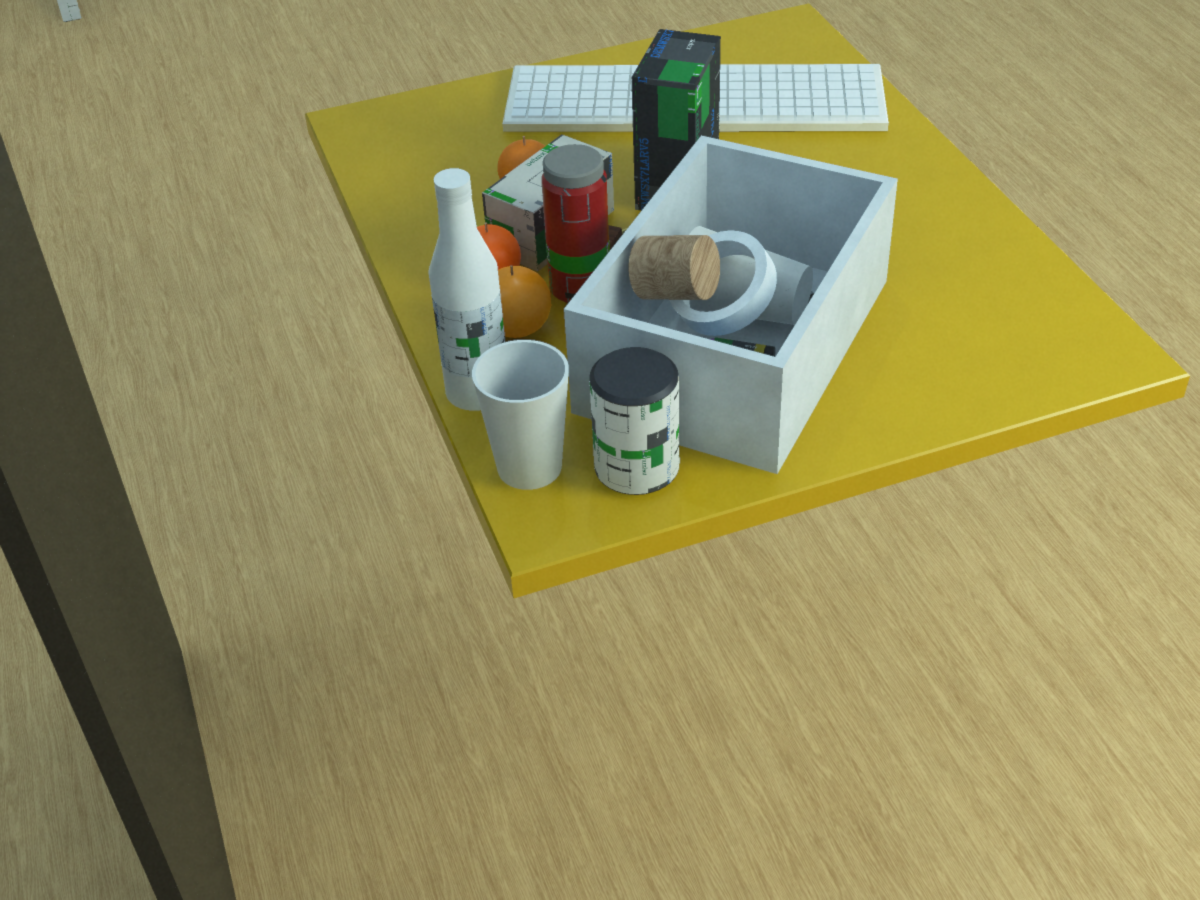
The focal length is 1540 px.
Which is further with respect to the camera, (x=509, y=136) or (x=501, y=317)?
(x=509, y=136)

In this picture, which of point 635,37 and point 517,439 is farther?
point 635,37

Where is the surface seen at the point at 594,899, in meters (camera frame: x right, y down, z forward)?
(-0.007, 0.579, 1.990)

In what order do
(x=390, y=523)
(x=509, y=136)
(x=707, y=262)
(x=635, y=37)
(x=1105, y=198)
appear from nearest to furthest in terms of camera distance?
(x=707, y=262) < (x=509, y=136) < (x=390, y=523) < (x=1105, y=198) < (x=635, y=37)

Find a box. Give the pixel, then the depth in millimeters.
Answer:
[672,105], 1539 millimeters

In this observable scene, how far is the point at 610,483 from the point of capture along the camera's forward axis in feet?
4.341

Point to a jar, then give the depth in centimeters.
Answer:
(574,216), 144.5 centimeters

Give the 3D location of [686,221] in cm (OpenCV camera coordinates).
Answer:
(8.5, -22.4, 151.6)

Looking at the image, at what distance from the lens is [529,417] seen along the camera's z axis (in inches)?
49.89

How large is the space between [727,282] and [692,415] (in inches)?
6.57

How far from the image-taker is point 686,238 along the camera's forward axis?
4.472 ft

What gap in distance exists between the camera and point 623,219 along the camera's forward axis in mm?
1628

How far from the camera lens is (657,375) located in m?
1.272

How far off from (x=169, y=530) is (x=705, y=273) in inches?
55.76

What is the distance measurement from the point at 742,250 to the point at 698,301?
7.3cm

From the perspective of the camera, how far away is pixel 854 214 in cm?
148.5

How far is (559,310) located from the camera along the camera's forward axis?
4.983 feet

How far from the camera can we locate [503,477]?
134.0 cm

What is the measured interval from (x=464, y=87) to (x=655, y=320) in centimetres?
50.9
